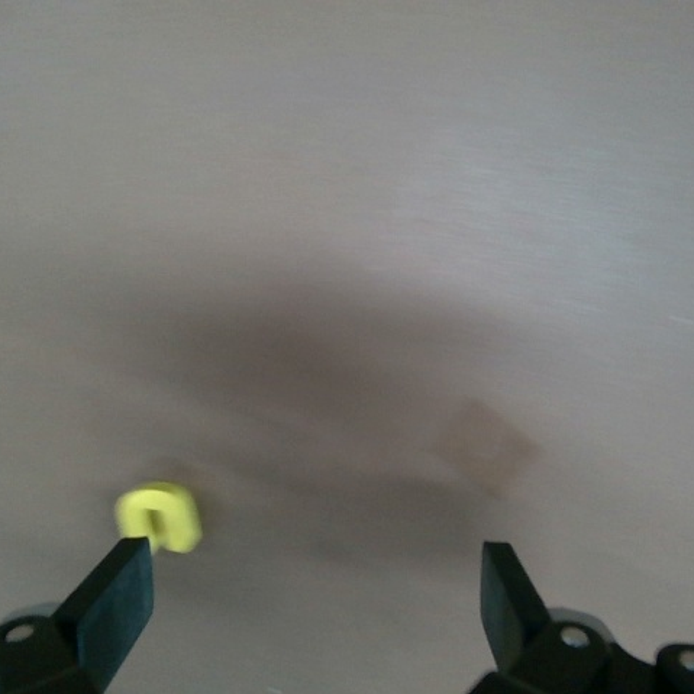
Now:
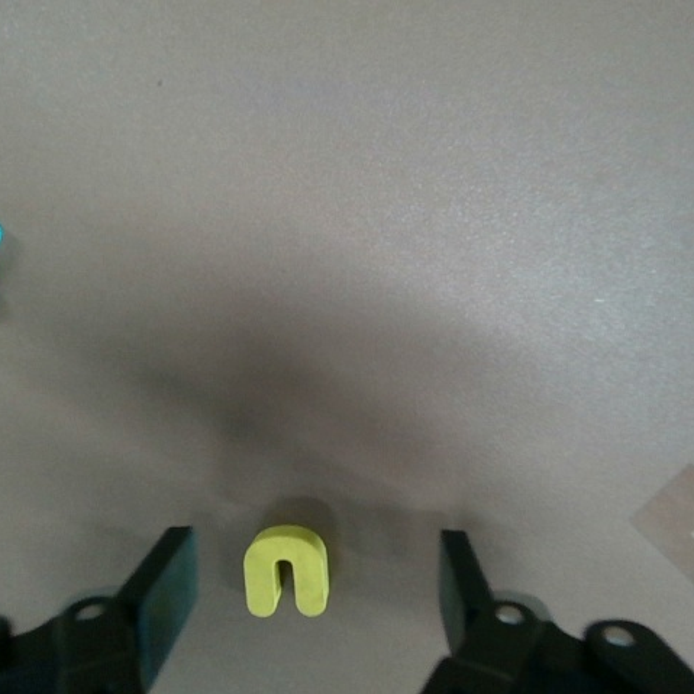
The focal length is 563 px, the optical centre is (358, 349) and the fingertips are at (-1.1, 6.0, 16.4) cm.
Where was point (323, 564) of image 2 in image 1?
[188, 510]
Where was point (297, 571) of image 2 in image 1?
[163, 516]
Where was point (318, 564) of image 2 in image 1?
[177, 509]
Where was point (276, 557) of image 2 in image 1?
[145, 506]
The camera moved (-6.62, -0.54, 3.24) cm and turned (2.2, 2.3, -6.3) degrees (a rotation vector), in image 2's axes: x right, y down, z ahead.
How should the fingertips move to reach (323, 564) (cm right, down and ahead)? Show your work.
Same point in image 1: (188, 510)
Lens distortion: small
With the camera's turn undone = (188, 510) rotated by (-2.2, -2.3, 6.3) degrees = (143, 515)
Shift in x = 143 - 323 = -180 px
Pixels from centre = 143 - 358 = -215 px
Depth = (focal length * move right - pixels from centre * move ahead) / shift = (563 * (-6.62) - (-215) * 3.24) / (-180) = (-3727.06 - (-696.6)) / (-180) = -3030.46 / (-180) = 16.8 cm
Right of the camera = (x - centre x) * depth / focal length = (323 - 358) * 16.8 / 563 = -1.0 cm
Down from the camera = (y - centre y) * depth / focal length = (564 - 349) * 16.8 / 563 = 6.4 cm
Offset = (right, down, depth) - fingertips = (-1.0, 6.4, 16.8) - (-1.1, 6.0, 16.4) = (0.1, 0.4, 0.4) cm
Between the fingers? yes
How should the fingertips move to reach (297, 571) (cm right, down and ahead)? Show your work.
Same point in image 1: (163, 516)
Lens distortion: small
With the camera's turn undone = (163, 516) rotated by (-2.2, -2.3, 6.3) degrees = (116, 518)
Shift in x = 116 - 297 = -181 px
Pixels from centre = 116 - 358 = -242 px
Depth = (focal length * move right - pixels from centre * move ahead) / shift = (563 * (-6.62) - (-242) * 3.24) / (-181) = (-3727.06 - (-784.08)) / (-181) = -2942.98 / (-181) = 16.3 cm
Right of the camera = (x - centre x) * depth / focal length = (297 - 358) * 16.3 / 563 = -1.8 cm
Down from the camera = (y - centre y) * depth / focal length = (571 - 349) * 16.3 / 563 = 6.4 cm
Offset = (right, down, depth) - fingertips = (-1.8, 6.4, 16.3) - (-1.1, 6.0, 16.4) = (-0.7, 0.4, -0.1) cm
Between the fingers? yes
